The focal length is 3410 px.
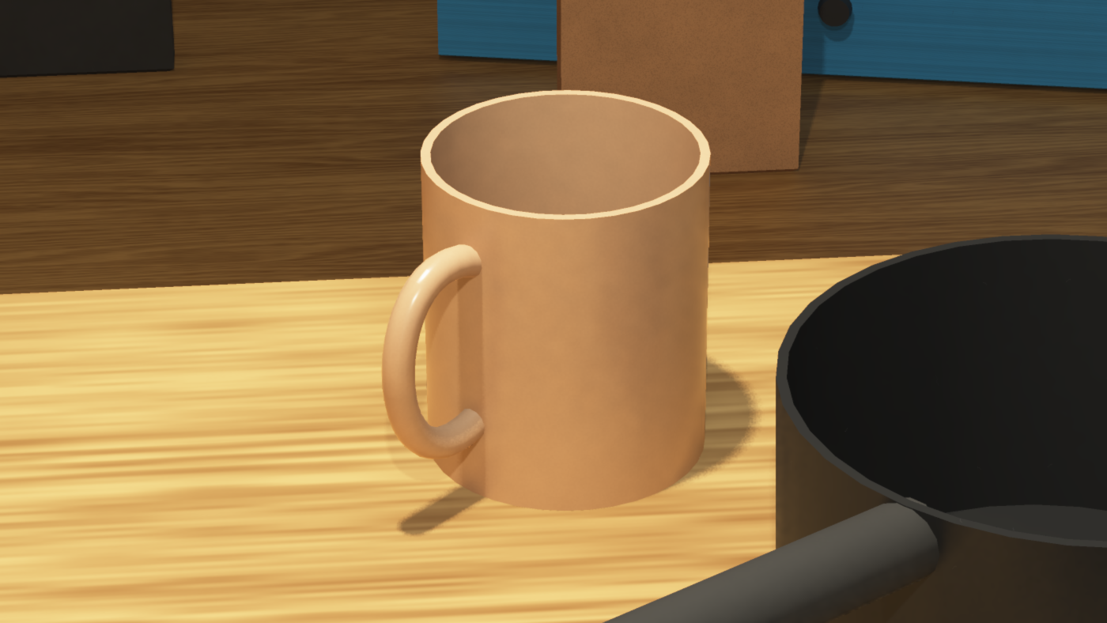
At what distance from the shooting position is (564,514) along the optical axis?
1052 millimetres

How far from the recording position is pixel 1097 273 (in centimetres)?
101.0

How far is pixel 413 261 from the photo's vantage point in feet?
8.264

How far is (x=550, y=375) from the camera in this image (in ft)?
3.383

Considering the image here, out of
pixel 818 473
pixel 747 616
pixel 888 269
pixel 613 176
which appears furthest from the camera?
pixel 613 176

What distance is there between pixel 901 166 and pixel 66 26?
69.0cm

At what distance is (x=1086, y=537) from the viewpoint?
1.032 meters

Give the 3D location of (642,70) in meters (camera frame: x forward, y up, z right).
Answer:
(2.588, 0.183, 0.067)

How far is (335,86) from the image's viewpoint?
278.3 cm

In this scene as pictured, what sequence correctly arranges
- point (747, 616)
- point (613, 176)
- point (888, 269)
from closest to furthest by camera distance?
1. point (747, 616)
2. point (888, 269)
3. point (613, 176)

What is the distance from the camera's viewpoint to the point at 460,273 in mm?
1015

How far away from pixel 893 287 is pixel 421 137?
1.721m

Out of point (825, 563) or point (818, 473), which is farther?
point (818, 473)

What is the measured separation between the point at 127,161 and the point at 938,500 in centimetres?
169.4

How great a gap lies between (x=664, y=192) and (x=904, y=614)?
226mm

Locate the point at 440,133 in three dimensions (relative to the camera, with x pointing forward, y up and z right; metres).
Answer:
(1.057, 0.055, -0.035)

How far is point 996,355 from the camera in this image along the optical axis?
1.023 metres

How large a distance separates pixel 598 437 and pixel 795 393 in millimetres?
97

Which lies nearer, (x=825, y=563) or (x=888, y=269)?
(x=825, y=563)

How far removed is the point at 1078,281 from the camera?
1.012 metres

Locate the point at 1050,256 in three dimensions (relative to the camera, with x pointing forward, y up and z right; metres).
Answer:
(1.009, 0.016, 0.147)

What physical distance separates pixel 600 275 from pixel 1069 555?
0.205m

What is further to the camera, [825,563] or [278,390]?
[278,390]
